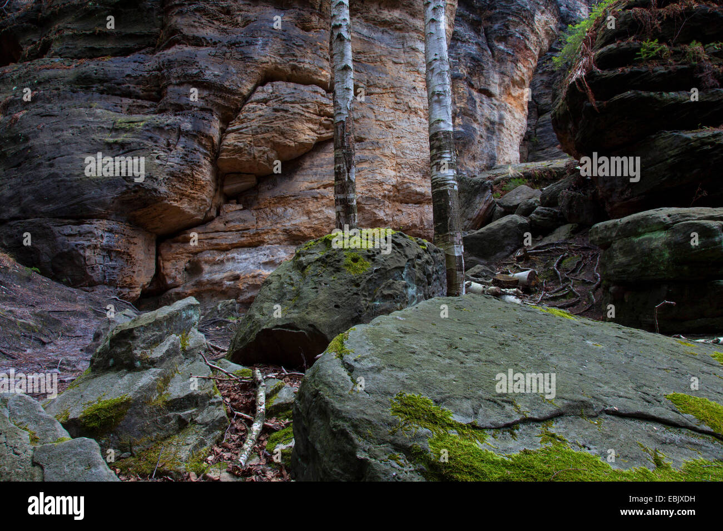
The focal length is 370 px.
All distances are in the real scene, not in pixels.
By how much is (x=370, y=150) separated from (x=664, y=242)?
8525 mm

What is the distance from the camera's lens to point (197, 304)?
4547 millimetres

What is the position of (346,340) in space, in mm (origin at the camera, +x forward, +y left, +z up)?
(2949, 117, -600)

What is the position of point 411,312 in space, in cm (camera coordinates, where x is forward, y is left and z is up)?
(388, -52, -49)

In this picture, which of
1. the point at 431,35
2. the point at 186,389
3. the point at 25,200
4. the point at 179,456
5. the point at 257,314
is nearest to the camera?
the point at 179,456

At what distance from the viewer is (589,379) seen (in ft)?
9.34

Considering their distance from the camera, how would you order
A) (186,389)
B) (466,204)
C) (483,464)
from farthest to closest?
(466,204), (186,389), (483,464)

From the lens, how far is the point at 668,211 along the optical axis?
247 inches

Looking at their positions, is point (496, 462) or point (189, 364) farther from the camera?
point (189, 364)

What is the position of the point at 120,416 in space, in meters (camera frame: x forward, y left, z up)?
(3.09, 2.01, -1.26)

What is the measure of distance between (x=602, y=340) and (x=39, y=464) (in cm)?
464

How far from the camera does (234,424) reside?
3.55 m

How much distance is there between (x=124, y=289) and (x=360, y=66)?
10.4 meters

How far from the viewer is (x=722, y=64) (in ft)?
26.4

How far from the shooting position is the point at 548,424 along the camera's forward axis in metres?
2.28

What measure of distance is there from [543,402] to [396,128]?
11.8 m

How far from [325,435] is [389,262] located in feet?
10.8

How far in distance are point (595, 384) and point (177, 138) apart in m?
11.3

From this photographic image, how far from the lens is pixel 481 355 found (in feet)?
10.1

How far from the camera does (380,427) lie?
2.09 metres

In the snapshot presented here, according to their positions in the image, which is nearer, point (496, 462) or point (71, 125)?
point (496, 462)

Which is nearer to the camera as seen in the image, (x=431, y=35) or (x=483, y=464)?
(x=483, y=464)

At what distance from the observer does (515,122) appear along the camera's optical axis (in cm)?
2156
